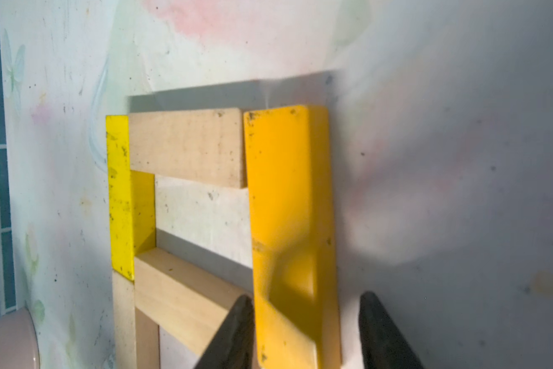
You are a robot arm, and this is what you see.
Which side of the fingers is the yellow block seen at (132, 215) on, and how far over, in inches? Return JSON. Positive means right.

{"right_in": -3.9}

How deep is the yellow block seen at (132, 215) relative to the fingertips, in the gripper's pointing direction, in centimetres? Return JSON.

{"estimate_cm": 6.7}

